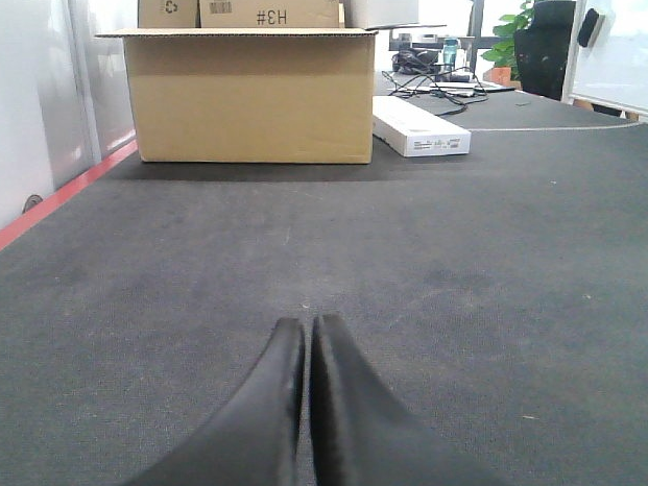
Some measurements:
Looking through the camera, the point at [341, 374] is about 90 millimeters away.
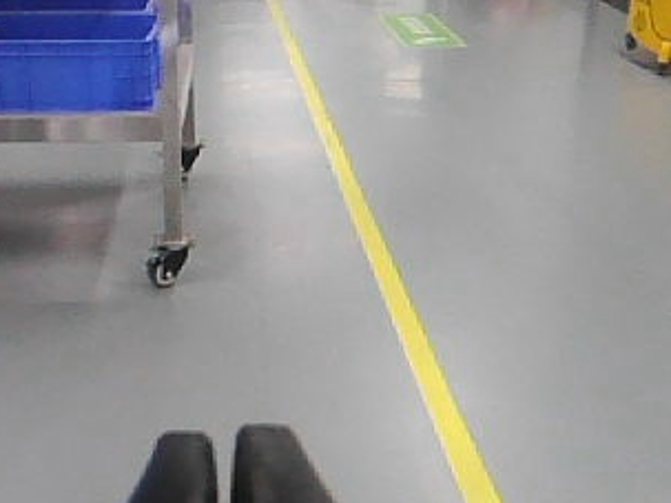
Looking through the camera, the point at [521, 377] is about 2081 millimeters away.
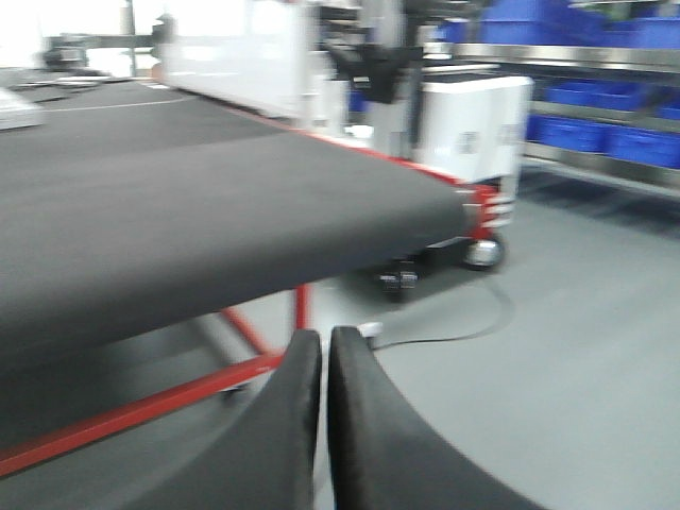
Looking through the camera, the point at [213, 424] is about 1427 millimeters away.
